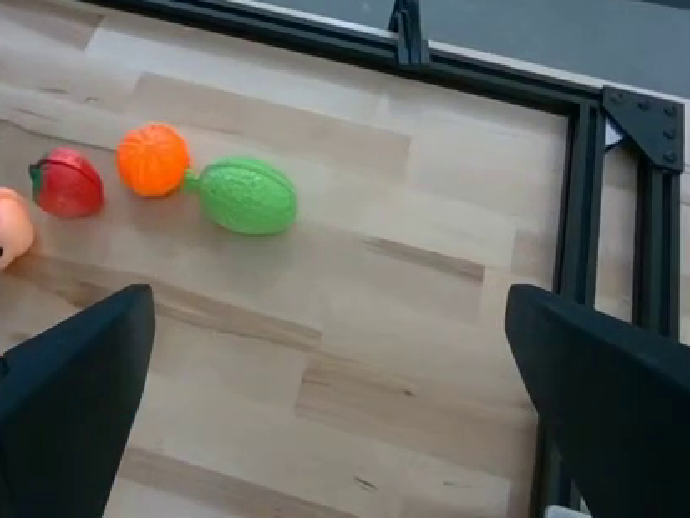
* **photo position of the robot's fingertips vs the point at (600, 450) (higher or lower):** higher
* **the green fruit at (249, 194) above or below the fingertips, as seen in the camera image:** above
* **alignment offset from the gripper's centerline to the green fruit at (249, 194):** left by 4.1cm and down by 5.8cm
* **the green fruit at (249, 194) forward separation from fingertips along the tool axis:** 24.6cm
